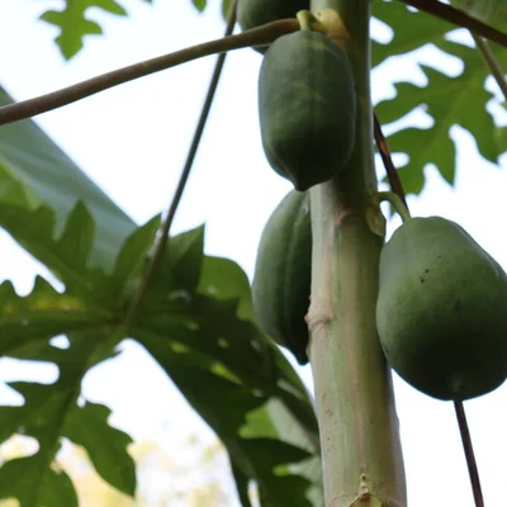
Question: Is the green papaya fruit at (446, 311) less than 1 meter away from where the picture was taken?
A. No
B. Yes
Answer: A. No

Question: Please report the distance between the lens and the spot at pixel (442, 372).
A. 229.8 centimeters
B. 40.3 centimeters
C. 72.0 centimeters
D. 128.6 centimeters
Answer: D. 128.6 centimeters

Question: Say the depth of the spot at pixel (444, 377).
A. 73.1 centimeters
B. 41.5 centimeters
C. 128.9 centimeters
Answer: C. 128.9 centimeters

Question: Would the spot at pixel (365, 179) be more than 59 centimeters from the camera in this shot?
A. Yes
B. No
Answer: A. Yes

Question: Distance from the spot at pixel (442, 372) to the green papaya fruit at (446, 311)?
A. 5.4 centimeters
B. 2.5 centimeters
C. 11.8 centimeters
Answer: A. 5.4 centimeters

